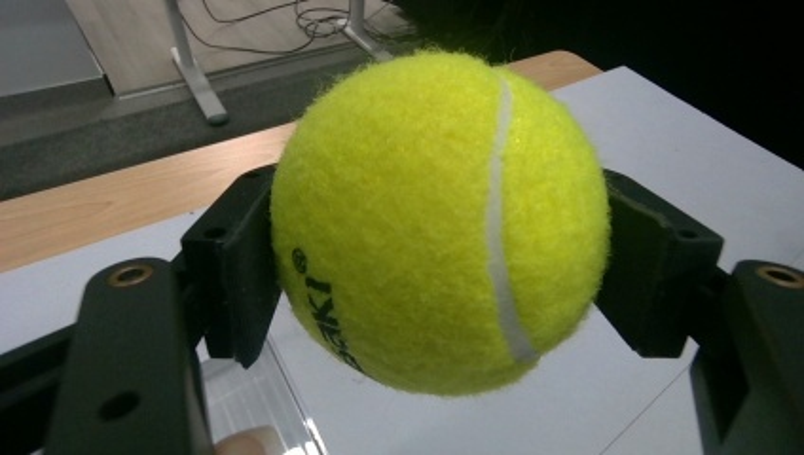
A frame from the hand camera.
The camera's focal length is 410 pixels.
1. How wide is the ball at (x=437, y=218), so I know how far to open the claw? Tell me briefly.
Looks like 5.4 centimeters.
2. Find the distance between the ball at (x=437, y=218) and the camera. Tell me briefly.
Around 5.0 centimeters.
